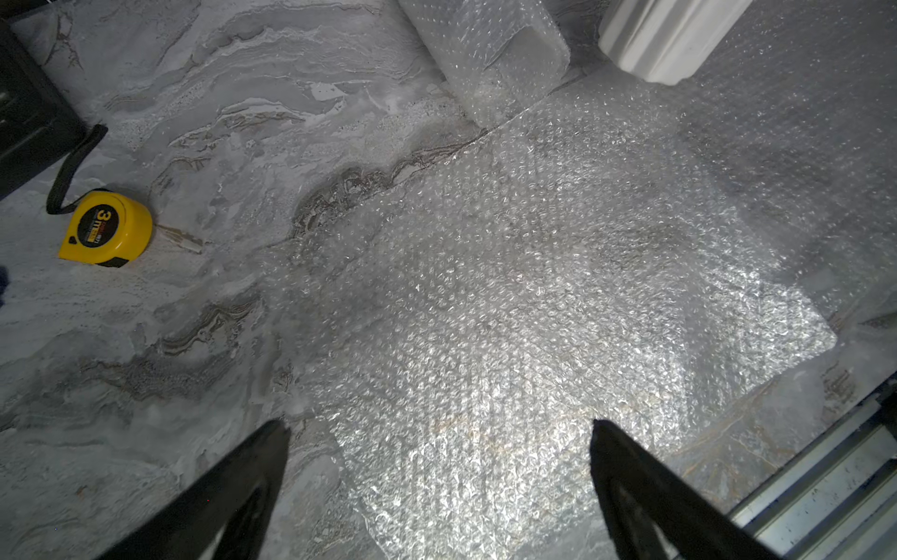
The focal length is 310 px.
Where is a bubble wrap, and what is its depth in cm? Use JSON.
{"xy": [552, 286], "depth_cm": 28.4}
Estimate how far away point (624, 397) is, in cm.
26.5
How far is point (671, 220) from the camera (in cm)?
30.0
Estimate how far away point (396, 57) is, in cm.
33.2
